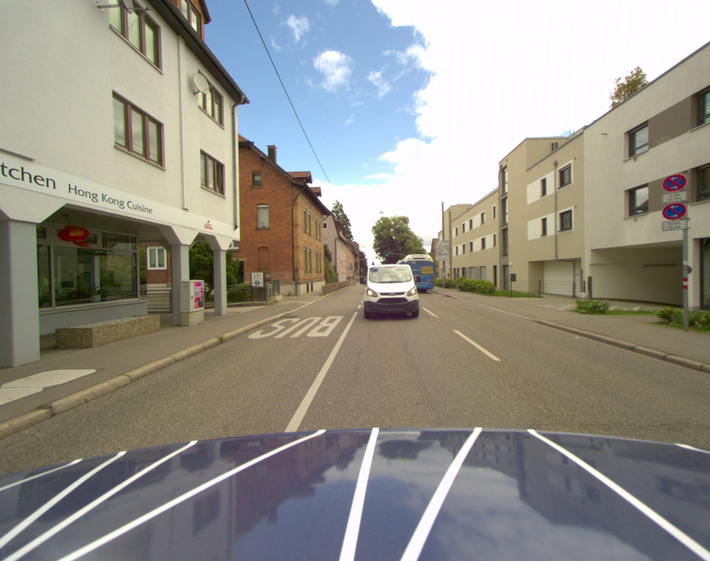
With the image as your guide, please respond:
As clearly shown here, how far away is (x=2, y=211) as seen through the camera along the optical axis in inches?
215

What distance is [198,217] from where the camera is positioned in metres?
10.7

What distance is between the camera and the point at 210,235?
1144cm

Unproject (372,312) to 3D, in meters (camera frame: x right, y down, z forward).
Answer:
(0.67, 1.12, 10.77)

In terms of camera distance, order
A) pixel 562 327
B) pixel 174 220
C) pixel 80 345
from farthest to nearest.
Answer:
pixel 174 220 → pixel 562 327 → pixel 80 345

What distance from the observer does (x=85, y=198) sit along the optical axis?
6.88 m

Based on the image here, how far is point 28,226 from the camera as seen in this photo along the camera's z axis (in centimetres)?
582

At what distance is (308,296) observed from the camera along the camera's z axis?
2342 centimetres

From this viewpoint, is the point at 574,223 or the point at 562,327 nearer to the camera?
the point at 562,327

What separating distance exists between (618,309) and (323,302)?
15.6m

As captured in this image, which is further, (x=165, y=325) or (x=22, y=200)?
(x=165, y=325)

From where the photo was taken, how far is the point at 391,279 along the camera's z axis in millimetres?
13821

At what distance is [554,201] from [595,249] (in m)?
5.27

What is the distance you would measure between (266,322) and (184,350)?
13.3 feet

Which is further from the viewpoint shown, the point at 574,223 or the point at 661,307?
the point at 574,223

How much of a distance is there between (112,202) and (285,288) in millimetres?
16481

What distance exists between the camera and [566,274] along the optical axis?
20.3 metres

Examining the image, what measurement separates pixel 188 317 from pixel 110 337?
2.27 meters

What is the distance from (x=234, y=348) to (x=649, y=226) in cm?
1699

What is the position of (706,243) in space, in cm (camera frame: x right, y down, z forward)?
(1331, -137, 1045)

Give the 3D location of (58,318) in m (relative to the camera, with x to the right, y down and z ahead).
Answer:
(-7.91, 1.01, 8.78)

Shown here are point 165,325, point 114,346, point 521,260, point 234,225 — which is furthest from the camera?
point 521,260

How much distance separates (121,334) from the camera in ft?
25.4
